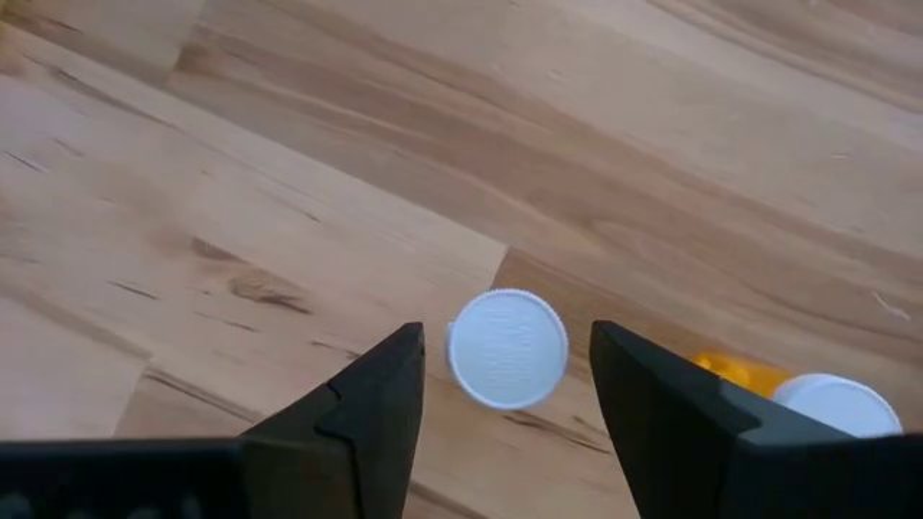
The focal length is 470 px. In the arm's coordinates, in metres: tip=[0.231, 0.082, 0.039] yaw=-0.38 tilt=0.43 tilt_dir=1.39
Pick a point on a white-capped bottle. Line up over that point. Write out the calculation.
White-capped bottle: at (506, 348)
Spot straight below the gripper: (516, 338)
Error right in the picture ≈ -0.003 m
Error up in the picture ≈ -0.001 m
Picture right, in the arm's axes = (cos(yaw), sin(yaw)) = (cos(-0.38), sin(-0.38)) = (0.929, -0.371)
Picture up, in the arm's axes = (-sin(yaw), cos(yaw)) = (0.371, 0.929)
Move = error right × picture right + error up × picture up = -0.003 × (0.929, -0.371) + (-0.001) × (0.371, 0.929) = (-0.003, 0.000) m
Goal = tip + move = (0.231, 0.082) + (-0.003, 0.000) = (0.228, 0.082) m
Length of the move = √((-0.003)² + 0.000²) = 0.003 m
Lined up before moving (within 0.02 m)? 0.003 < 0.02, so yes
